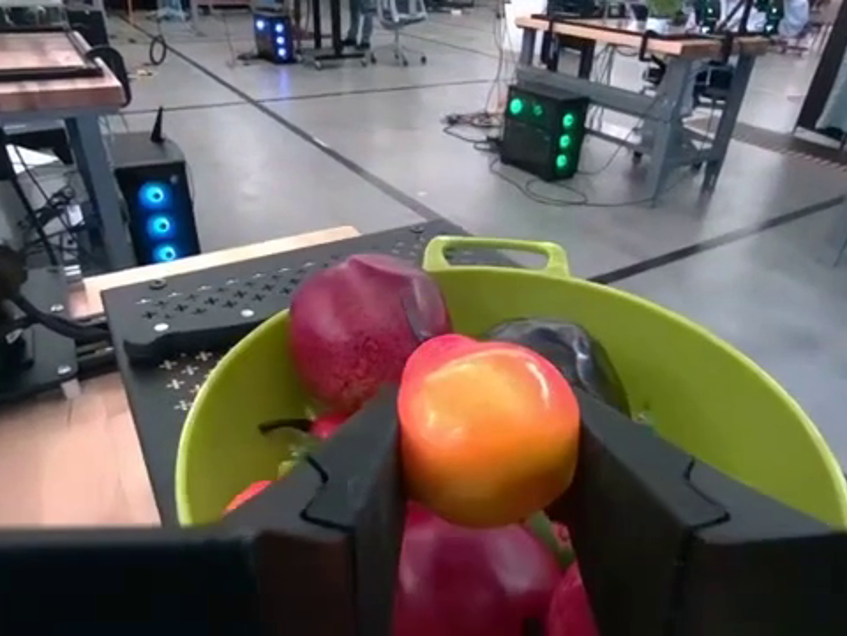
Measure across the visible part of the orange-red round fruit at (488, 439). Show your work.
True size ≈ 3.0 cm
Edges: (488, 341), (488, 527)
Size in the image = 527 - 341 = 186 px
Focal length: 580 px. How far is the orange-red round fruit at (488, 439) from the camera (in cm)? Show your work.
Distance from the camera = focal length × true size / size in the image = 580 × 3.0 / 186 = 9.4 cm
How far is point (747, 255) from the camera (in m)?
2.690
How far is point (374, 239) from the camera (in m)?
0.383
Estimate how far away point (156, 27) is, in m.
6.193
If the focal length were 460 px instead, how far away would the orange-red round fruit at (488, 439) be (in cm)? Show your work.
Distance from the camera = focal length × true size / size in the image = 460 × 3.0 / 186 = 7.4 cm
